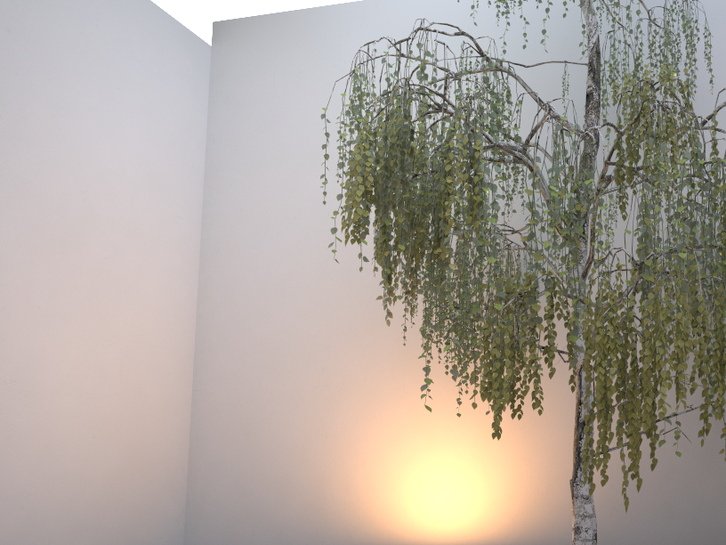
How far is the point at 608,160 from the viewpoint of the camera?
2.70 meters

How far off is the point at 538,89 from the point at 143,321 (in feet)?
7.88

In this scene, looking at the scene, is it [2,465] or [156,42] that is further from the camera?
[156,42]

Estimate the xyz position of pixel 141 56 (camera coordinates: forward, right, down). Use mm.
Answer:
(4554, -1134, -1118)

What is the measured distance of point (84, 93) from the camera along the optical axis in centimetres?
418

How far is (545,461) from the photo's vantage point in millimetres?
3638

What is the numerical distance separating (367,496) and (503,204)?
1.71m

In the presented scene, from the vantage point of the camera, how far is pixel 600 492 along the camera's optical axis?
348 cm

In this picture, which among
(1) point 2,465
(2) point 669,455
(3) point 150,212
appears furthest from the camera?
(3) point 150,212

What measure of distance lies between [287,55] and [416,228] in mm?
2487

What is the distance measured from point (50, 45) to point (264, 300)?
60.5 inches

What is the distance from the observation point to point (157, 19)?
4692 mm

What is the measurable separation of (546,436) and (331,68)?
2.50 m

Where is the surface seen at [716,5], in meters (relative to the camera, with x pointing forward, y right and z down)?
(3.73, 1.78, -1.41)

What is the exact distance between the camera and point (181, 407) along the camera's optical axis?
455 centimetres

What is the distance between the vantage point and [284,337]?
445 centimetres

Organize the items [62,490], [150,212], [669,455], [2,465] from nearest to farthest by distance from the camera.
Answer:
[669,455] → [2,465] → [62,490] → [150,212]

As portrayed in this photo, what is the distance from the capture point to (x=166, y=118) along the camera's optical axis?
4.68 meters

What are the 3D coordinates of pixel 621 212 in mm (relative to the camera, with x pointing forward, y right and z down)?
(2525, 876, -221)

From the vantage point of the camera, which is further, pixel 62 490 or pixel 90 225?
pixel 90 225

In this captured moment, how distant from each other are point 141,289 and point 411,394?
151 cm

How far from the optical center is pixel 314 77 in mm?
4719

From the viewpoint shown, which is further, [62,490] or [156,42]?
[156,42]
